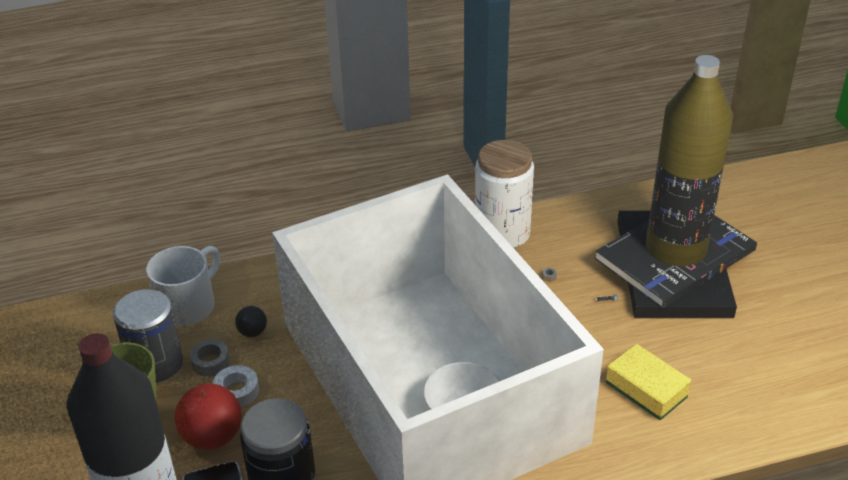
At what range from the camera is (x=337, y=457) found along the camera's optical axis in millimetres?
1393

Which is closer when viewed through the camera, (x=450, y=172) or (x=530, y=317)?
(x=530, y=317)

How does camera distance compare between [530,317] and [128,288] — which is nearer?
[530,317]

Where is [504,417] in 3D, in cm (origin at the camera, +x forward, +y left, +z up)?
(127.8, -9.2, -20.3)

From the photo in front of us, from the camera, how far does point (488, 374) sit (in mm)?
1453

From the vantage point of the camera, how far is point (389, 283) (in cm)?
160.3

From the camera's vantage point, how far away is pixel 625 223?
169.0cm

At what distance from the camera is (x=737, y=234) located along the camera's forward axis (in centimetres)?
164.3

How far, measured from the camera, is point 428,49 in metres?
3.65

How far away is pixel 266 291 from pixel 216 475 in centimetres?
33.7

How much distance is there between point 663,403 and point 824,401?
221 mm

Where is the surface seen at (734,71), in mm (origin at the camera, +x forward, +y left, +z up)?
(3512, -974, 529)

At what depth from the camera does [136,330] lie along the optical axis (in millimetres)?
1422

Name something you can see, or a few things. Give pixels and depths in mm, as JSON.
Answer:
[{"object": "jar", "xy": [506, 188], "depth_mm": 1603}]

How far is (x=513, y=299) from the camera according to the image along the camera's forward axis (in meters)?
1.45

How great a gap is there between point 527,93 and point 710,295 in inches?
76.66

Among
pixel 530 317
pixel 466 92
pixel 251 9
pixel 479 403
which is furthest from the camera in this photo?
pixel 251 9

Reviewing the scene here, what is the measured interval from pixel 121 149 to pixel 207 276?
1817mm
